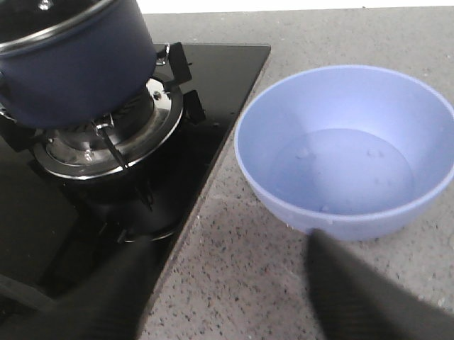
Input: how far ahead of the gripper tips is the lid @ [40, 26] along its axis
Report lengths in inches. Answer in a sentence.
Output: To be level with the lid @ [40, 26], the gripper must still advance 6.9 in.
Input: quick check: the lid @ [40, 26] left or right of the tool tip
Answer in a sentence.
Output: To reach the lid @ [40, 26], the hand has to go left.
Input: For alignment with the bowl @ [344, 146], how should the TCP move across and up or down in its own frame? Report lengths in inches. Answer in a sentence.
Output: The in-plane displacement from the gripper axis to the bowl @ [344, 146] amounts to 4.0 in to the right and 0.9 in down.
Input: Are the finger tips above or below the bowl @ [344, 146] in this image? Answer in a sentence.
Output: In the image, the finger tips are below the bowl @ [344, 146].
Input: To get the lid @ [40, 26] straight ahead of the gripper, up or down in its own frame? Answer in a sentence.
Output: In the tool frame, the vertical direction toward the lid @ [40, 26] is up.
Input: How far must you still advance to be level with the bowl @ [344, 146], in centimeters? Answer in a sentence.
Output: Along where the gripper points, the separation between its tips and the bowl @ [344, 146] is 19.0 cm.
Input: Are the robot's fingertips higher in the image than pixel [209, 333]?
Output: Yes.
